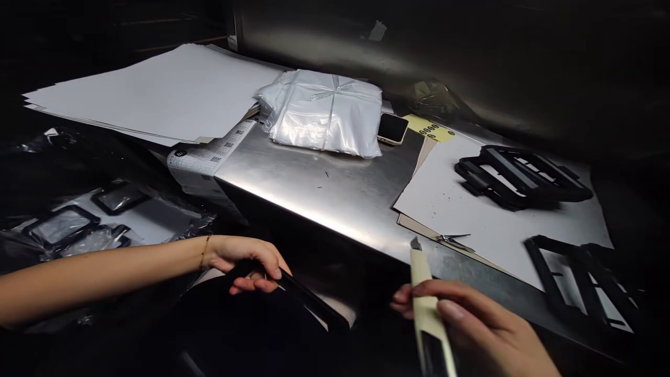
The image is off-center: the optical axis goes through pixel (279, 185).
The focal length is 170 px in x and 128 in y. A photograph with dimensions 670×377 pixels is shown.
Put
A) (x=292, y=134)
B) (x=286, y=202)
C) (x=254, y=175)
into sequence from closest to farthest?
(x=286, y=202) → (x=254, y=175) → (x=292, y=134)

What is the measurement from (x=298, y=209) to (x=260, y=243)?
85 mm

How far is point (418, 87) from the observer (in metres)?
0.441

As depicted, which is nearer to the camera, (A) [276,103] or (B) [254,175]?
(B) [254,175]

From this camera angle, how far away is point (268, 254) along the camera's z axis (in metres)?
0.176

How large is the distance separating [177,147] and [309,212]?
26.5 cm

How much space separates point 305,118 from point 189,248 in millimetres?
344

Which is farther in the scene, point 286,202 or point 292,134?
point 292,134

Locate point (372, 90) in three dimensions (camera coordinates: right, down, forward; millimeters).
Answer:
(209, -283, 372)

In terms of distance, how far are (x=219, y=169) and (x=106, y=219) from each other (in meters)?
0.577

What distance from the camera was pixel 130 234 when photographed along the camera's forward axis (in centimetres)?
54.4

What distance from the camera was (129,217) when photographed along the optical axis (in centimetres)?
58.0

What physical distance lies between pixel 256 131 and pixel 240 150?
3.13 inches

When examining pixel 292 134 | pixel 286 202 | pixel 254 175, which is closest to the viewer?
pixel 286 202

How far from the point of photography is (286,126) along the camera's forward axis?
32.6cm

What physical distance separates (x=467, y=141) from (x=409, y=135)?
14.7 centimetres

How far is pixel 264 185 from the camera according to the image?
0.871ft

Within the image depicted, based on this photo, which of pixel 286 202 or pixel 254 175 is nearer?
pixel 286 202

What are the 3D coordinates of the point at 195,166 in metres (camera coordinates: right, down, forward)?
(-0.139, -0.041, 0.272)

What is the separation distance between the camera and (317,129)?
0.323 metres

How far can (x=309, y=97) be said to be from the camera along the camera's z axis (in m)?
0.338

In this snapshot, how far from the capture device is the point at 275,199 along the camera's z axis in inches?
9.85

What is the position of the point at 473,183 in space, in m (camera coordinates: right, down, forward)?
(0.349, -0.003, 0.298)
